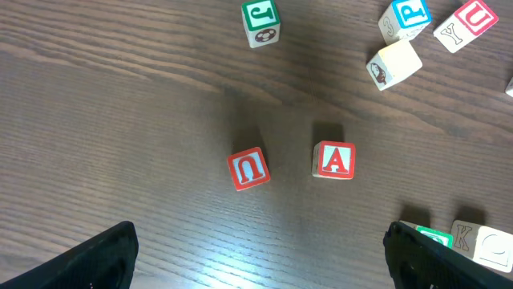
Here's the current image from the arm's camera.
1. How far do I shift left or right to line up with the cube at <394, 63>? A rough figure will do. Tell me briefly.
Looks like 5 inches right.
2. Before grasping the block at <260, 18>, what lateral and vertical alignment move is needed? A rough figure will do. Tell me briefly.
Shift it 0 inches right and 3 inches up.
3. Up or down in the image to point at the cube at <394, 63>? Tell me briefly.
Should be up.
